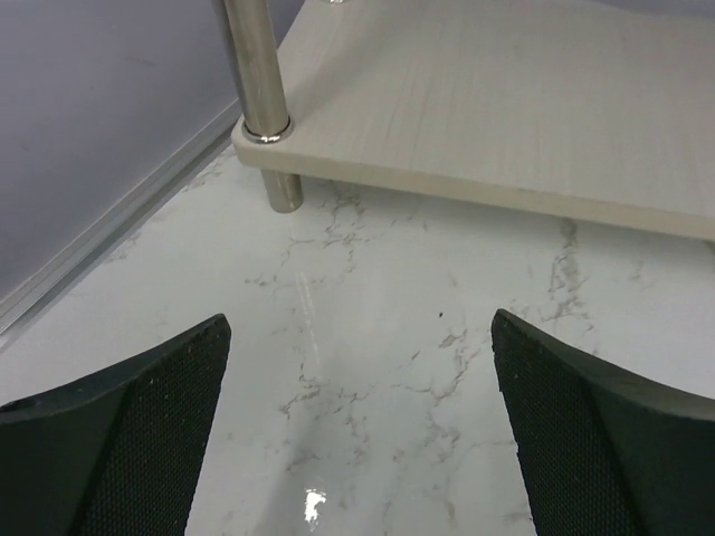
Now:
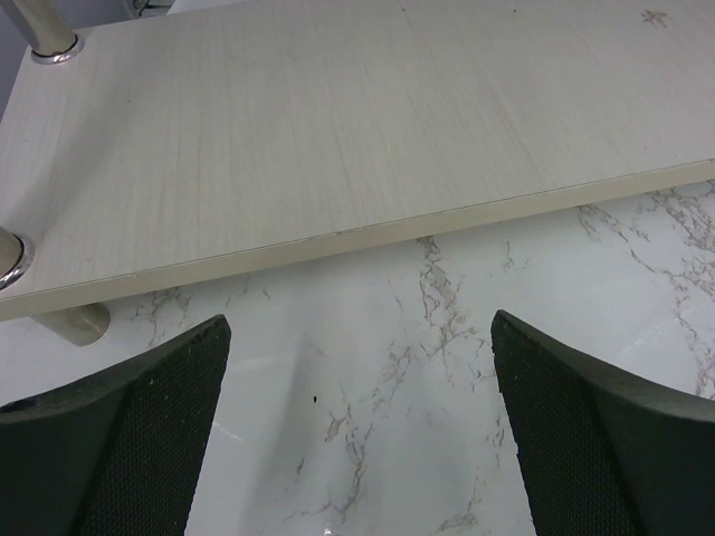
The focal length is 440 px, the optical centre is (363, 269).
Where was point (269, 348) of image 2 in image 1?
[416, 266]
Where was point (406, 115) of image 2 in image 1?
[599, 123]
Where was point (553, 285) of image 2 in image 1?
[670, 309]
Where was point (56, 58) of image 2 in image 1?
[332, 0]
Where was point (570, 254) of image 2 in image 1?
[696, 291]
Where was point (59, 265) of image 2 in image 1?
[309, 140]
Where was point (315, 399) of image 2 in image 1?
[441, 315]
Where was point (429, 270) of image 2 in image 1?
[564, 258]
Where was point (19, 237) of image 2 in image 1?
[288, 113]
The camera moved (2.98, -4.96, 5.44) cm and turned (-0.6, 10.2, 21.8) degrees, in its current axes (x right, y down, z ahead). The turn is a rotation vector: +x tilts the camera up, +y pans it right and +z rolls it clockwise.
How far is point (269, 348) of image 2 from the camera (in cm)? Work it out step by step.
Same point in image 1: (416, 266)
Lens distortion: small
With the camera's turn undone = (416, 266) rotated by (0.6, -10.2, -21.8) degrees = (334, 257)
Disparity in y = 257 - 348 = -91 px
Pixels from centre = 257 - 269 = -12 px
Depth = (focal length * move down - pixels from centre * move ahead) / disparity = (440 * (-4.96) - (-12) * 5.44) / (-91) = (-2182.4 - (-65.28)) / (-91) = -2117.12 / (-91) = 23.3 cm
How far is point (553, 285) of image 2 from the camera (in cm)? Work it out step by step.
Same point in image 1: (670, 309)
Lens distortion: small
With the camera's turn undone = (670, 309) rotated by (0.6, -10.2, -21.8) degrees = (560, 209)
Disparity in y = 209 - 285 = -76 px
Pixels from centre = 209 - 269 = -60 px
Depth = (focal length * move down - pixels from centre * move ahead) / disparity = (440 * (-4.96) - (-60) * 5.44) / (-76) = (-2182.4 - (-326.4)) / (-76) = -1856 / (-76) = 24.4 cm
